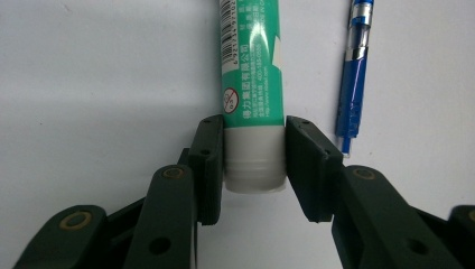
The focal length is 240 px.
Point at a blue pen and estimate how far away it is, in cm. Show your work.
Position in the image: (353, 79)
Edges: (342, 75), (364, 78)
Apparent size = √((364 - 342)² + (78 - 75)²) = 22 px
Actual size ≈ 1.2 cm
Depth = focal length · actual size / apparent size = 240 · 1.2 / 22 = 13.1 cm
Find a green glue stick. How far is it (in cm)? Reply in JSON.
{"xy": [253, 84], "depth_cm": 8.8}
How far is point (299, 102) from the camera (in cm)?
13.0
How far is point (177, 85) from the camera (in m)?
0.10
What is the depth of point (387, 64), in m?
0.16
